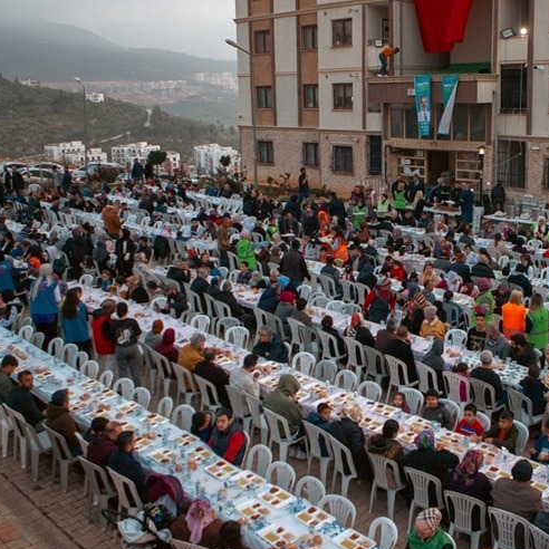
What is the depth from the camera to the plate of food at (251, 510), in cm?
811.7
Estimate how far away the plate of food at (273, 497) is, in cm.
835.2
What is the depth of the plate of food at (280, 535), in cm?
766.4
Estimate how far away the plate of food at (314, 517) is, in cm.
800.0
